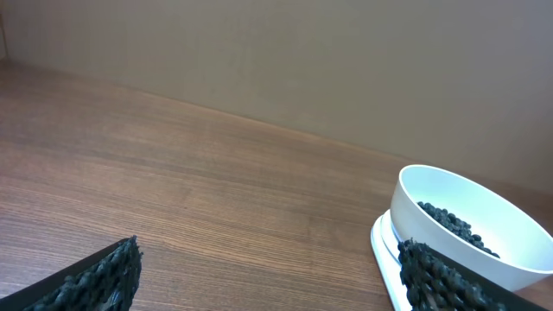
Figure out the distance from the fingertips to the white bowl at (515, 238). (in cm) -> 37.0 centimeters
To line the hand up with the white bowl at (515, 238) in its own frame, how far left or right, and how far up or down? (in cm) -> right: 28.1 centimeters; down: 15.8 centimeters
